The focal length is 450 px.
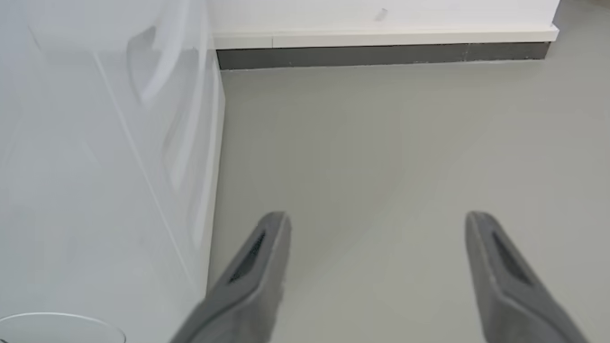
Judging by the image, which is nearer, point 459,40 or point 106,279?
point 106,279

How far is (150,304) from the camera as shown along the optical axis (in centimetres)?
41.4

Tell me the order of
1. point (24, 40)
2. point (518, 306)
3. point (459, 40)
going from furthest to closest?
point (459, 40) > point (24, 40) > point (518, 306)

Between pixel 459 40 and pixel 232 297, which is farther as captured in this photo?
pixel 459 40

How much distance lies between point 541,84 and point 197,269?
76.3 cm

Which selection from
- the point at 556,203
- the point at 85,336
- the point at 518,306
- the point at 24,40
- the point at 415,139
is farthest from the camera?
the point at 415,139

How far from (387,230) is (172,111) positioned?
0.323 metres

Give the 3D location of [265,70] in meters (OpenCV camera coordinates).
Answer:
(-0.077, -0.204, 0.936)

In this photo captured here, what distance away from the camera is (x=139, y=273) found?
377 mm

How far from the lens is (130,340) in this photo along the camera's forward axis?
459mm

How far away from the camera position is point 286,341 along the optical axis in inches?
20.34

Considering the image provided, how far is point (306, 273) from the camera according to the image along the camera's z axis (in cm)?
58.4

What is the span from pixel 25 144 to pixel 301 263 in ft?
1.255

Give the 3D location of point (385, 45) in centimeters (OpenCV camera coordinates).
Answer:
(16.2, -25.5, 89.9)

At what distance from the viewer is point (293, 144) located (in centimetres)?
77.2

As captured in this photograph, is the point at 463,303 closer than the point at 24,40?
No

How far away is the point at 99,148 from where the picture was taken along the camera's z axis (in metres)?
0.296

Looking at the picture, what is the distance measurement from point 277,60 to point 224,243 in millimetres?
449

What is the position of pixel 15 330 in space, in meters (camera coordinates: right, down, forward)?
(-0.260, 0.144, 0.426)

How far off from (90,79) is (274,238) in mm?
238

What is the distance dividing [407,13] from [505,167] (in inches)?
14.50

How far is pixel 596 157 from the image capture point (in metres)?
0.714

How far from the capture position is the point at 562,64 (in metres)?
0.925
